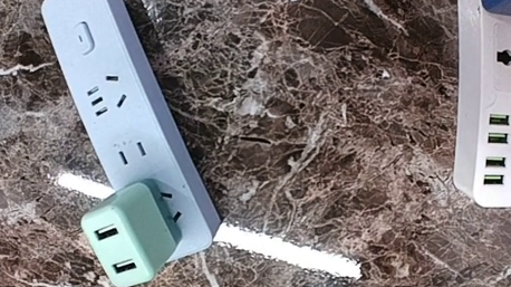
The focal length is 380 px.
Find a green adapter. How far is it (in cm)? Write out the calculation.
Position in the image: (131, 233)
Edges: (112, 195), (156, 274)
Apparent size = √((156 - 112)² + (274 - 195)²) = 90 px
True size ≈ 4.1 cm
Depth = focal length × true size / apparent size = 380 × 4.1 / 90 = 17.3 cm
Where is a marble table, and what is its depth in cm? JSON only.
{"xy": [335, 72], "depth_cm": 20.2}
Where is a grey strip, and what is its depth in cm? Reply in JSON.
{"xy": [123, 139], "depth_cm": 19.9}
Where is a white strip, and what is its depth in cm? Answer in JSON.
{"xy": [502, 139], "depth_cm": 17.0}
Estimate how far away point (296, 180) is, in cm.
22.0
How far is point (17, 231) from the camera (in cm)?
26.1
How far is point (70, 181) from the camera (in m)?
0.242
